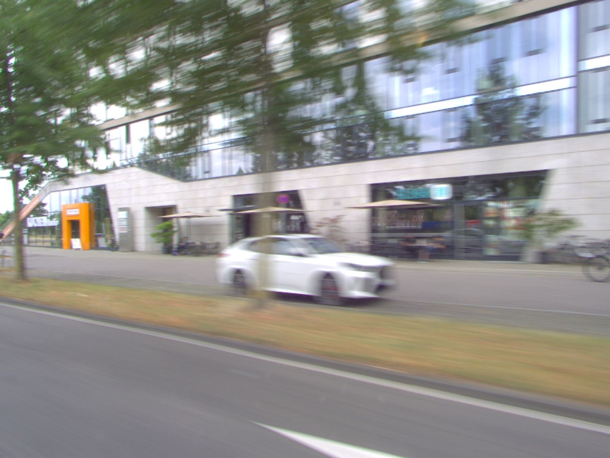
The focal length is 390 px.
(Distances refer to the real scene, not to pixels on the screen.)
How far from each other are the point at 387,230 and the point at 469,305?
12710mm

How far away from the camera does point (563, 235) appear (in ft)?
49.5

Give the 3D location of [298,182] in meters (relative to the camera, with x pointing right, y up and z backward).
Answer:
(-0.36, 2.58, -22.72)

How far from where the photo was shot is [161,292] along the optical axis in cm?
1012

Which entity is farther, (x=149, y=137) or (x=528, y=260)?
(x=528, y=260)

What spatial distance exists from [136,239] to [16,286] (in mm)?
21086

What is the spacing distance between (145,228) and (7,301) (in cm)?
2221

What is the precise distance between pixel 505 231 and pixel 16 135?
17837mm

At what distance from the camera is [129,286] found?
11.9 metres

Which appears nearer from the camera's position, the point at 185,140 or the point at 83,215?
the point at 185,140

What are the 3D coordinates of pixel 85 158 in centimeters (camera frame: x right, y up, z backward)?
(-756, 232, -1392)

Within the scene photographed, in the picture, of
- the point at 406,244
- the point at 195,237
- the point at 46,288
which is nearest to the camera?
the point at 46,288

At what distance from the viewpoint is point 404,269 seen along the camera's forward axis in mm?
15190

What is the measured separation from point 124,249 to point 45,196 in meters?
16.0

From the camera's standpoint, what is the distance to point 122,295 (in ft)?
32.0

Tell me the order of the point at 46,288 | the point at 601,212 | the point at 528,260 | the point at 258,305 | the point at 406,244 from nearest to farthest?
the point at 258,305 < the point at 46,288 < the point at 601,212 < the point at 528,260 < the point at 406,244

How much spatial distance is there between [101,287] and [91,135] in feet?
13.4

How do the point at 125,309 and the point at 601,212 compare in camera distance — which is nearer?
the point at 125,309

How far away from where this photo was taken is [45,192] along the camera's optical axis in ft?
135

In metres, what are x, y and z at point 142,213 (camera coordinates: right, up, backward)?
(-12.79, 1.20, -31.51)

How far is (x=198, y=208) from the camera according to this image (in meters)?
27.8

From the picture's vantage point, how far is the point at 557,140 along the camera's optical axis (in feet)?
50.1

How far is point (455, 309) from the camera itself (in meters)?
7.83
